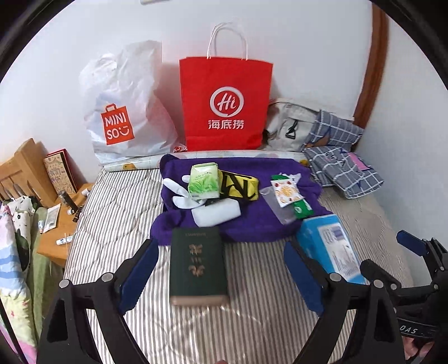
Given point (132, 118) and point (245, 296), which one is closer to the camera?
point (245, 296)

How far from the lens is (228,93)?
1.230ft

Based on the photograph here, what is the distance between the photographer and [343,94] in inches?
18.67

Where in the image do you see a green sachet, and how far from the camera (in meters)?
(302, 209), 0.343 meters

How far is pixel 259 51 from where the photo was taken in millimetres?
374

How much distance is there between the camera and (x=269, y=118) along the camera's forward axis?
1.579 ft

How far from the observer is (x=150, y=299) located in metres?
0.233

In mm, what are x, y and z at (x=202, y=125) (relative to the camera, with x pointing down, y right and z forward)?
(-187, -51, 439)

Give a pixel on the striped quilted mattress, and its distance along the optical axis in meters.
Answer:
[118,224], 0.324 meters

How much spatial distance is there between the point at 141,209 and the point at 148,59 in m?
0.346

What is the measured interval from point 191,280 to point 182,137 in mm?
427

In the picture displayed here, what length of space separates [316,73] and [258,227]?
56.8cm

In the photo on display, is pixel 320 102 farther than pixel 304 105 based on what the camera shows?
Yes

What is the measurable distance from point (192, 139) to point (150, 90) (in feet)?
0.622

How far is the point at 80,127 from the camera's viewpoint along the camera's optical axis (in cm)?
45.1

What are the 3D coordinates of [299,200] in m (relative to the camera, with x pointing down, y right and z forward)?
(0.013, 0.171, 0.351)

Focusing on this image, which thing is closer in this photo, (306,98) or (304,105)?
(304,105)

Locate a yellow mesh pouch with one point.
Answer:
(240,186)

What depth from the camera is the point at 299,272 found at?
84 millimetres

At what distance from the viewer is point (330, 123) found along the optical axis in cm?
40.5
